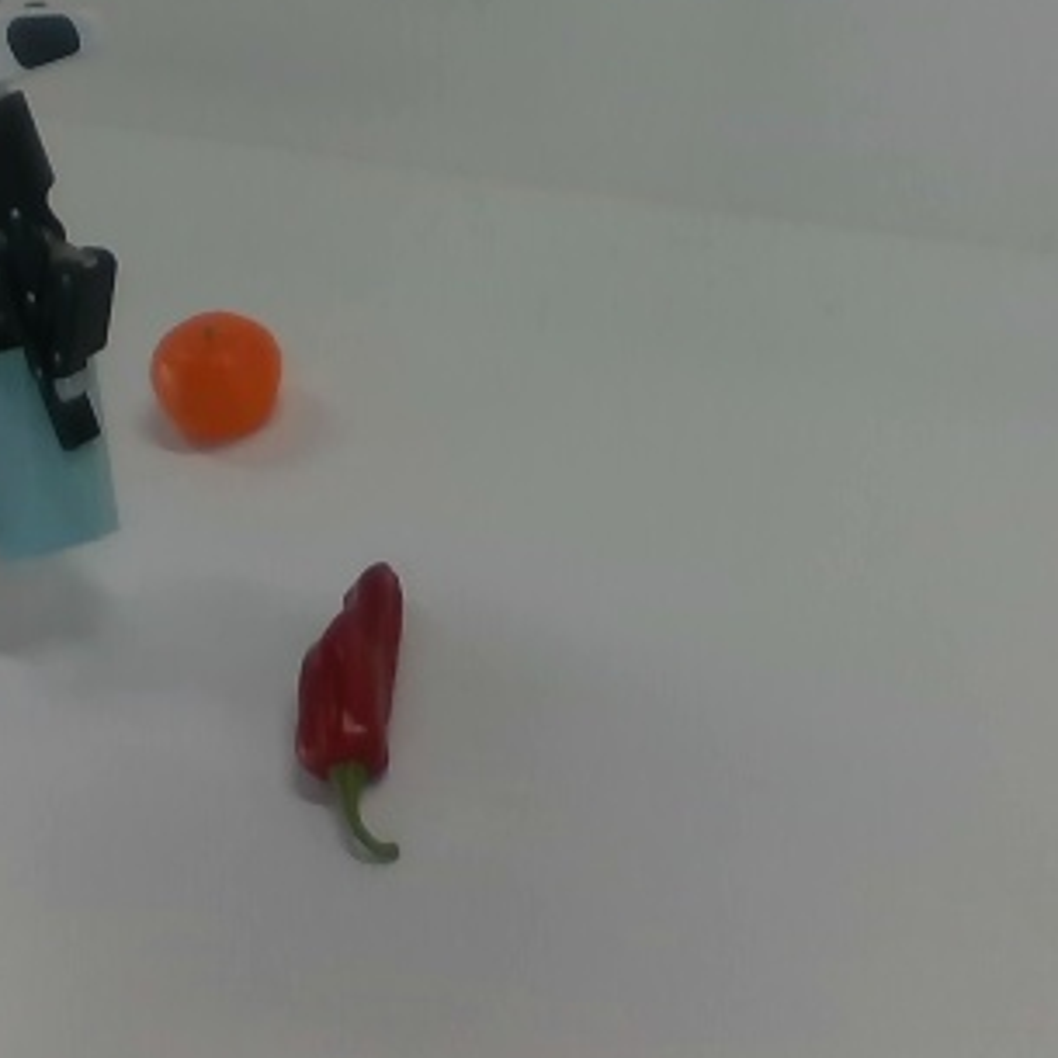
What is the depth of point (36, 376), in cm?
105.1
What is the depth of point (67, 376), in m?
1.039
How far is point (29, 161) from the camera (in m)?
1.013
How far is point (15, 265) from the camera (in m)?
1.019
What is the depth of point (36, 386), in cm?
104.8
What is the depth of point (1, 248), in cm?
102.2
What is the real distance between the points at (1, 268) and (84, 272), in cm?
4.5
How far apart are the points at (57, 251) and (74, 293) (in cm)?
2.4
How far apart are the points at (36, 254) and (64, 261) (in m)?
0.014
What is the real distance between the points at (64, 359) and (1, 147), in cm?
10.7
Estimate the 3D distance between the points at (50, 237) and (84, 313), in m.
0.041
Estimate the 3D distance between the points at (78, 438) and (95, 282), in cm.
9.0
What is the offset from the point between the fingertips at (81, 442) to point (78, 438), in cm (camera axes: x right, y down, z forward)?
0.0, -0.3, -1.2
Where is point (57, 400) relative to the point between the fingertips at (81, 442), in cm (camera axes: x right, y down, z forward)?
-0.9, -2.2, -1.8
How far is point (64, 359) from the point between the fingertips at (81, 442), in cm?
5.8
